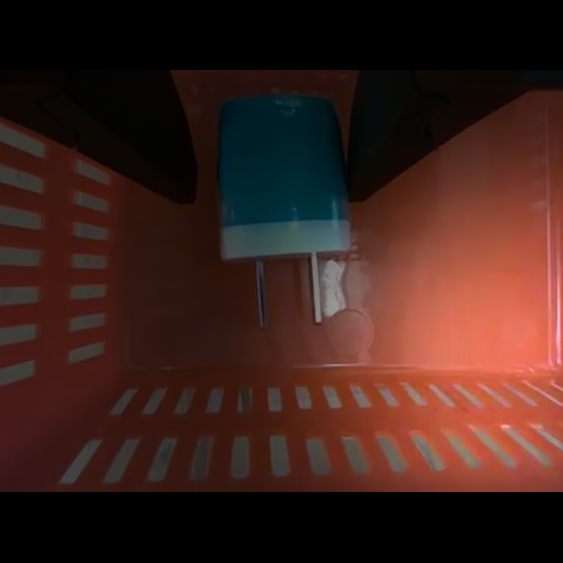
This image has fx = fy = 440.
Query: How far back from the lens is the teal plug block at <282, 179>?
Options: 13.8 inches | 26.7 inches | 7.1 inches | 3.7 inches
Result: 3.7 inches
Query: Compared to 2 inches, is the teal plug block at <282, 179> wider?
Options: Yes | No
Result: No
